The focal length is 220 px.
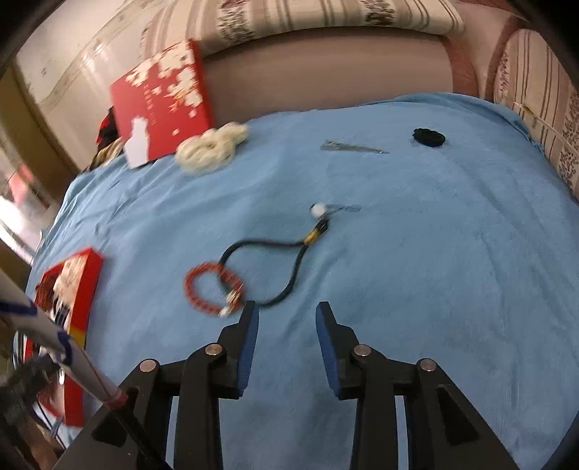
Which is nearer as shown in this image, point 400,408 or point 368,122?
point 400,408

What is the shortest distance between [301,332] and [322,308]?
0.057m

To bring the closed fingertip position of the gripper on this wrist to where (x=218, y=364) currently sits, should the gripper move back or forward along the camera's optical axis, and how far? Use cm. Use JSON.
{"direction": "back", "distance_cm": 5.9}

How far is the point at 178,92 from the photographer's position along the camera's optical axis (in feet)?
1.016

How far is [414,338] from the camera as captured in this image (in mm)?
130

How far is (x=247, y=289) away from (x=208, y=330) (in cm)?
4.9

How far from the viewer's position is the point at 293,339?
154mm

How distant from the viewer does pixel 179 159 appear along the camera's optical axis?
305mm

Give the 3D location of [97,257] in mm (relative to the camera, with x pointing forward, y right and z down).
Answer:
(247, -285, 12)

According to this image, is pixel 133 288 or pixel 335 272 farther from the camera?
pixel 133 288

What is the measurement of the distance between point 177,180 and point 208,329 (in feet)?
0.831

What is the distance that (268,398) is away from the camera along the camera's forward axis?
132 mm

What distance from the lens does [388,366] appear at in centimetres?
6.5

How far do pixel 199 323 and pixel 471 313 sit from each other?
0.225 metres

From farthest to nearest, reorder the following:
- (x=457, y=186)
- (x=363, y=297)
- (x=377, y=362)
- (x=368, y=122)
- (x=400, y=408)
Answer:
(x=368, y=122)
(x=457, y=186)
(x=363, y=297)
(x=400, y=408)
(x=377, y=362)

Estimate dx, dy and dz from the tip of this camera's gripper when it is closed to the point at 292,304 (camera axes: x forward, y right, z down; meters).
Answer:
(0.040, 0.004, 0.006)

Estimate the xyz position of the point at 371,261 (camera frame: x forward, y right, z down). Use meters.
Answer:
(0.172, 0.070, 0.010)

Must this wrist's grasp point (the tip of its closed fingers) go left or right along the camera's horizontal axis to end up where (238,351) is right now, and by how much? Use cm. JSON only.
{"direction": "left", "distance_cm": 1.9}

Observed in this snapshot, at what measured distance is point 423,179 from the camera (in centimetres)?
20.2

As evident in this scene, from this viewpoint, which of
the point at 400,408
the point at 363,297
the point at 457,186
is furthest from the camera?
the point at 457,186

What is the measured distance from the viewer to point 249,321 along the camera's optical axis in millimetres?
99

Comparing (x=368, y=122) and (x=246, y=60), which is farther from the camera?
(x=246, y=60)

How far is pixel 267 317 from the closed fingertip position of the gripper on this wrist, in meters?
0.045

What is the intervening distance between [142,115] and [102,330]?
420mm

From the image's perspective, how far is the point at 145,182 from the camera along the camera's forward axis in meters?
0.357

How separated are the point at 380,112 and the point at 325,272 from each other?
32.5 cm

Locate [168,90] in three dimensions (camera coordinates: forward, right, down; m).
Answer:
(0.305, -0.231, -0.313)
